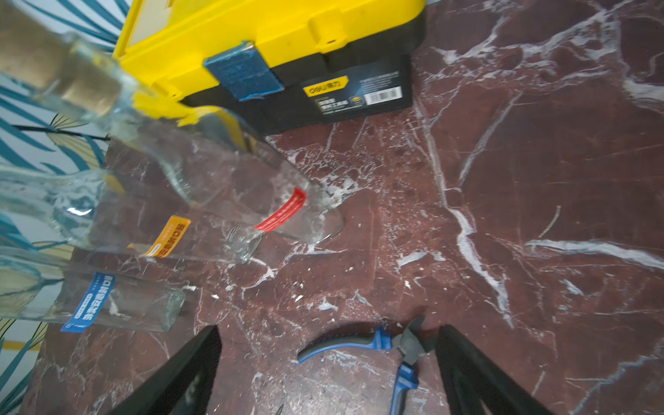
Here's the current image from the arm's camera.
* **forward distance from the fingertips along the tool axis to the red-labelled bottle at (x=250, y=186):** 9.2 centimetres
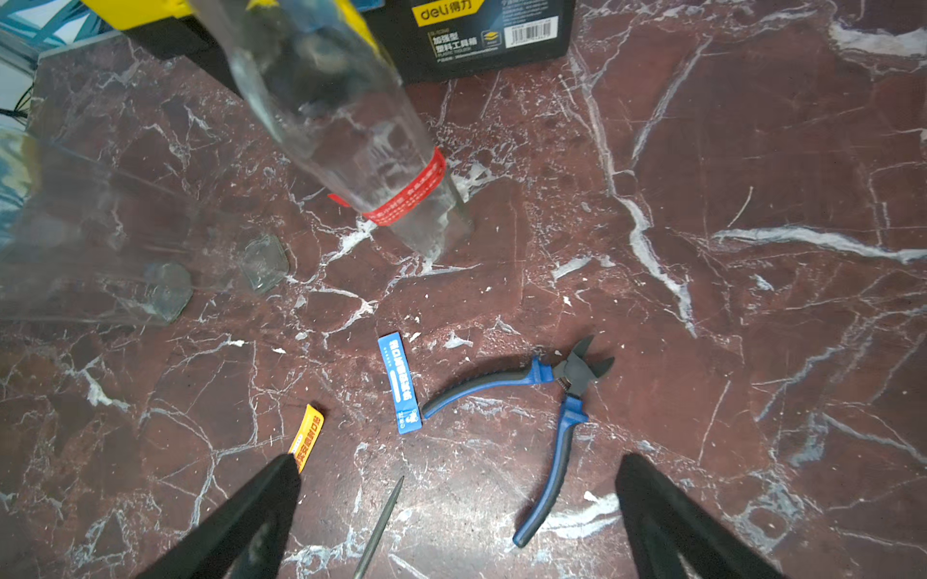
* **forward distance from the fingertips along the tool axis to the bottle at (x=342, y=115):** 7.3 centimetres
